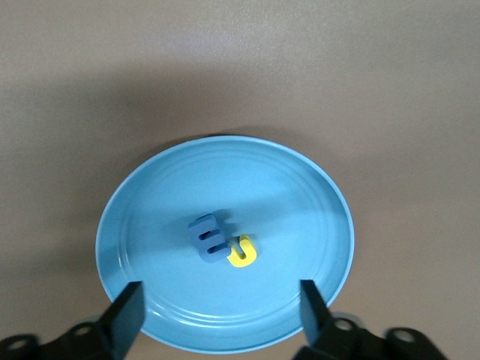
For the fingertips to meet the blue letter at <208, 238>, what sideways, vertical and forward/back shift is required? Measure in cm. Digits only. Count left and up and forward as positive. -> [+1.4, +0.9, +6.0]
How far must the arm move sideways so the gripper is aligned with the yellow letter at <241, 252>? Measure in cm. Digits only. Positive means left. -> -1.2
how much further does the gripper need to advance to be level with the yellow letter at <241, 252>
Measure in cm. Digits only. -> 7.8
